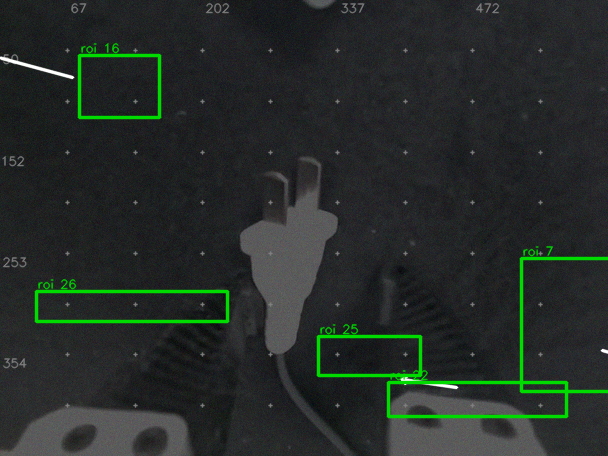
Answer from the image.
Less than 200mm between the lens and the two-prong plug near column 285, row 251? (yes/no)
yes
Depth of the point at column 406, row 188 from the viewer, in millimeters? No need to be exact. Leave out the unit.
110
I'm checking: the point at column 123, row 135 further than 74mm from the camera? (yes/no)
yes
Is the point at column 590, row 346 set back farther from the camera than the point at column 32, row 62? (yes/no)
yes
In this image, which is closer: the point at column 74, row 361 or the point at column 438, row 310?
point at column 438, row 310
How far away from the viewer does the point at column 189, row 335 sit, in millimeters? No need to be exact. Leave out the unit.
96
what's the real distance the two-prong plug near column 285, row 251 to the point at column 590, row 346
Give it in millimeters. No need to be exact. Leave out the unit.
99
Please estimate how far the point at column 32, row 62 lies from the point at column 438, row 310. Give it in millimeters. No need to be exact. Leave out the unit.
106
